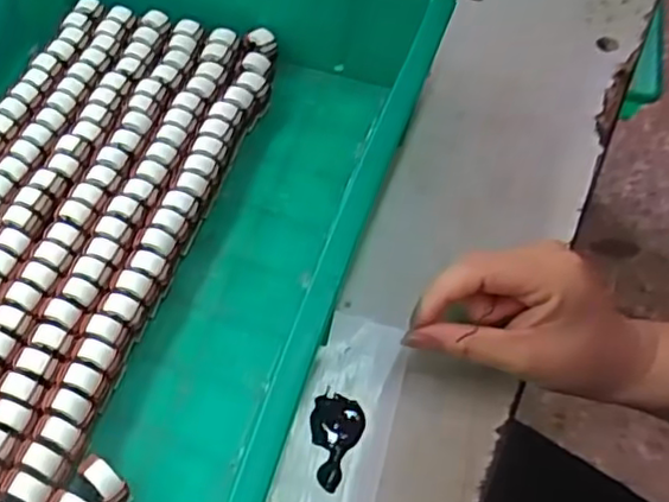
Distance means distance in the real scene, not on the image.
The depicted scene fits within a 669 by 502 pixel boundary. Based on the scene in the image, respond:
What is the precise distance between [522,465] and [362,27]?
12.25 inches

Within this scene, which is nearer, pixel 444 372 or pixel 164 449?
pixel 164 449

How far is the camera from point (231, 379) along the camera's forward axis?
37.7cm

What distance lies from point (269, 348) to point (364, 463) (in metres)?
0.075

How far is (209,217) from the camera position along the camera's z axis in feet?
1.388

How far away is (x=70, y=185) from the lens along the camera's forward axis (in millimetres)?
404

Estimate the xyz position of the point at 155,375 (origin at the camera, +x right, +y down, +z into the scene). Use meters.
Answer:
(-0.096, 0.067, 0.369)

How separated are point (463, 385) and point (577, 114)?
21.9 centimetres

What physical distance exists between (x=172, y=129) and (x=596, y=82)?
29.1 centimetres

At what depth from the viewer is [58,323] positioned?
1.144ft

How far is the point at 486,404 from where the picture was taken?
39.8 centimetres

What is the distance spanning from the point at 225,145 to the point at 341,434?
183 mm

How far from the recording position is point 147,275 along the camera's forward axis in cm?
37.1

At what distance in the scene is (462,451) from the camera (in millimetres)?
383

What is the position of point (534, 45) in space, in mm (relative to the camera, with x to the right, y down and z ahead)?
(130, -143, 557)

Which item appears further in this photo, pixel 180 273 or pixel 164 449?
pixel 180 273

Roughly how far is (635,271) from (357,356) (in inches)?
44.54

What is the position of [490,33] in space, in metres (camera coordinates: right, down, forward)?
(0.102, -0.154, 0.558)

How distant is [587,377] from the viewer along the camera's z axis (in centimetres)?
38.2

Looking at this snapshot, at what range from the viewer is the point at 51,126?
42.1 centimetres
